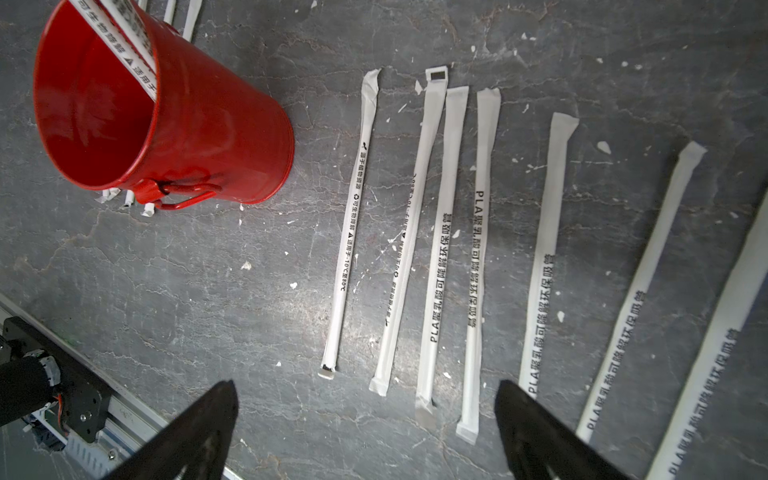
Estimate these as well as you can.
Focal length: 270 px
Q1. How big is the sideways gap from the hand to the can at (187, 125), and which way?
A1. Left: 9.7 cm.

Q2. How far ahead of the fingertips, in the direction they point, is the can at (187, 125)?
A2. 8.7 cm.

